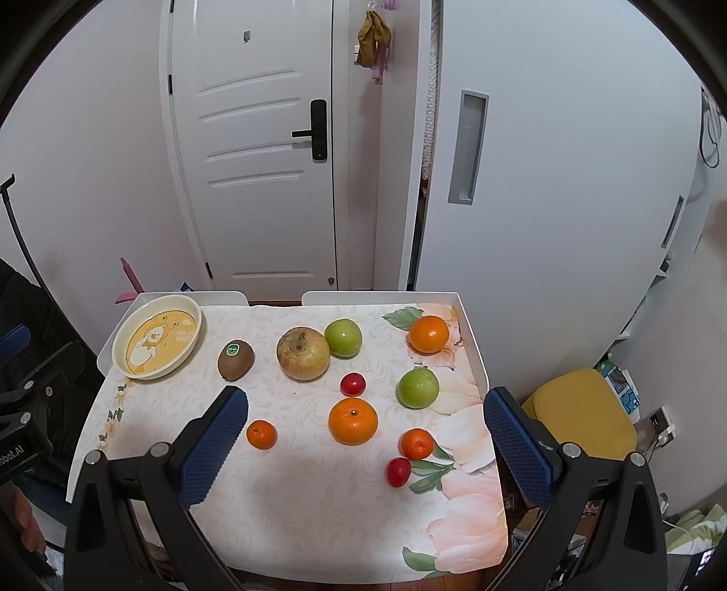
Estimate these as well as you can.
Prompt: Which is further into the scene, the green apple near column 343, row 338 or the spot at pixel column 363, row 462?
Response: The green apple near column 343, row 338.

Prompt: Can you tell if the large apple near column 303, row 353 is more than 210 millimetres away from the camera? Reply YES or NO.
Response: YES.

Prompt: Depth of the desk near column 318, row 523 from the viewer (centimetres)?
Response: 23.0 centimetres.

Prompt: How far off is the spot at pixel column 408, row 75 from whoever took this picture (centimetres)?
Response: 33.1 centimetres.

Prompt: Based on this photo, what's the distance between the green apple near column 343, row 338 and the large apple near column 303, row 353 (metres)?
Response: 0.065 metres.

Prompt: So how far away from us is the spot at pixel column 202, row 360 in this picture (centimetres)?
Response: 38.5 centimetres.

